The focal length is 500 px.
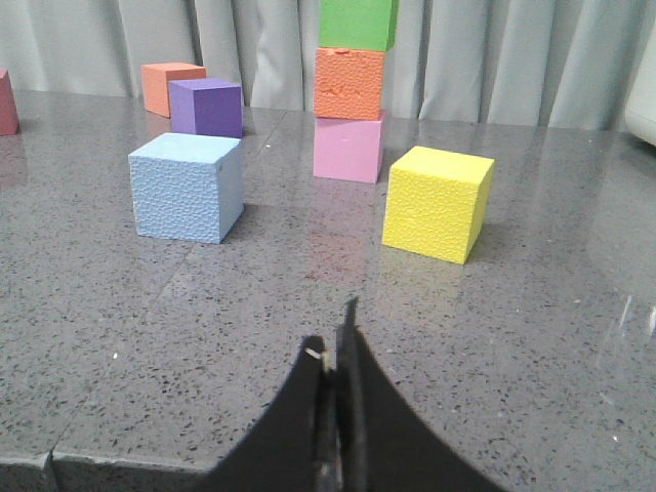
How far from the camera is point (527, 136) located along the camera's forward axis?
68.0cm

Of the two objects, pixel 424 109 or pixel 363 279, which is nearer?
pixel 363 279

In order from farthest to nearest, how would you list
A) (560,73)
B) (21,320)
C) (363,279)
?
(560,73), (363,279), (21,320)

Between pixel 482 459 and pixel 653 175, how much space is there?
484 millimetres

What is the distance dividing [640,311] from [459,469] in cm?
29.5

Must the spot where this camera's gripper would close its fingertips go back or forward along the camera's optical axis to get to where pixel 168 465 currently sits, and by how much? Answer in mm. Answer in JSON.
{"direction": "forward", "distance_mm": 75}

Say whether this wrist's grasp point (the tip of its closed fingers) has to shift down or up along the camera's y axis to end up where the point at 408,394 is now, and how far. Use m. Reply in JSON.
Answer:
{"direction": "down", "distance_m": 0.041}

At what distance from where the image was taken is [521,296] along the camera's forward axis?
0.31 meters

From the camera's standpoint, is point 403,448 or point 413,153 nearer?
point 403,448

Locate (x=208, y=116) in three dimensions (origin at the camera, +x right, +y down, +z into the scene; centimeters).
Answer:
(-12.9, -13.1, 56.3)

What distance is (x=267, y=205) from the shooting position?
0.42 meters

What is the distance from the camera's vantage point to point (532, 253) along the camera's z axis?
0.37 metres

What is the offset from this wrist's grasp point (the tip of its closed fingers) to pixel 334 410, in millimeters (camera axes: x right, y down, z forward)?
(-1, 1, -21)

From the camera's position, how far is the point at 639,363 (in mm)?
260

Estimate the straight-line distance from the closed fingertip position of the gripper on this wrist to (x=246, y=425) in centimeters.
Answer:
11.1

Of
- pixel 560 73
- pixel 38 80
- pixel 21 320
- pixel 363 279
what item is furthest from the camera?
pixel 38 80

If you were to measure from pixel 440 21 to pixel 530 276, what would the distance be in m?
0.47

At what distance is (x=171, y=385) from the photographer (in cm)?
22.9

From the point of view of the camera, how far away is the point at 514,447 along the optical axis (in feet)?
0.68

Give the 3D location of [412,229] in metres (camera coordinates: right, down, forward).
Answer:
(0.061, -0.004, 0.351)

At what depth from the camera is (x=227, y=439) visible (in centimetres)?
20.3

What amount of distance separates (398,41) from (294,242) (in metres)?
0.46

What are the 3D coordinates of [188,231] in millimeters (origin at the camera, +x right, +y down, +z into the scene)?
(-96, -2, 354)

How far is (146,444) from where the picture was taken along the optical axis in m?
0.20

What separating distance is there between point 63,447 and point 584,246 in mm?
357

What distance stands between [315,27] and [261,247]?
0.47m

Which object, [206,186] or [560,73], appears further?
[560,73]
